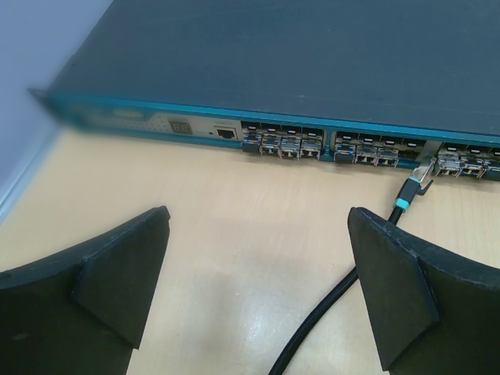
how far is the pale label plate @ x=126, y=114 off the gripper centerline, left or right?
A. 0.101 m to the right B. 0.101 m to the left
B.
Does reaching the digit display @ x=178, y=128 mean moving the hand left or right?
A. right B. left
B.
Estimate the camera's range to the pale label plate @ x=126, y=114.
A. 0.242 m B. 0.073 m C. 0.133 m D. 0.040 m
A.
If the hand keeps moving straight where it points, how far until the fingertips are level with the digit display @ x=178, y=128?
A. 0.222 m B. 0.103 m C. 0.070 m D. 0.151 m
B.
